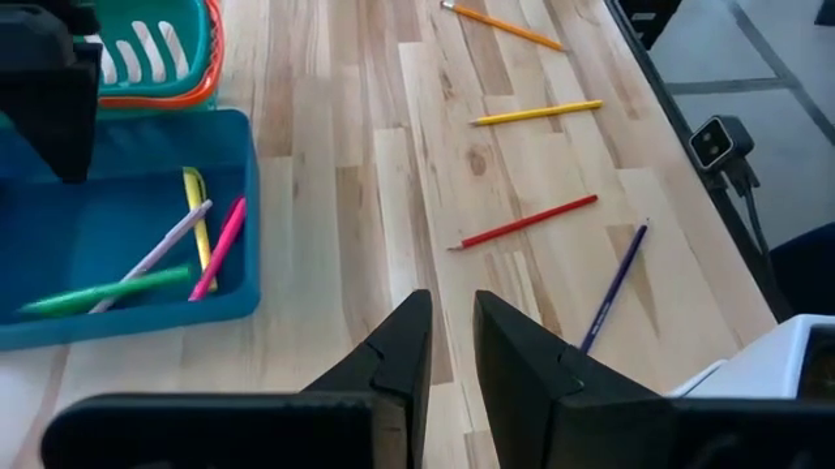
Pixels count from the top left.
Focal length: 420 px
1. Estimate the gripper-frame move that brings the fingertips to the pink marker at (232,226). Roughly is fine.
left by 0.19 m, down by 0.07 m and forward by 0.28 m
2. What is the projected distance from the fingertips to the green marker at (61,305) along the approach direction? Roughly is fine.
0.21 m
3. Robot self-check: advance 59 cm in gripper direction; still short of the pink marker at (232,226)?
no
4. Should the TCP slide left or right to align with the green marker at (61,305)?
left
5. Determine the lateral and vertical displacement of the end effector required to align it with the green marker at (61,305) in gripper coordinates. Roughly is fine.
left by 0.31 m and down by 0.12 m
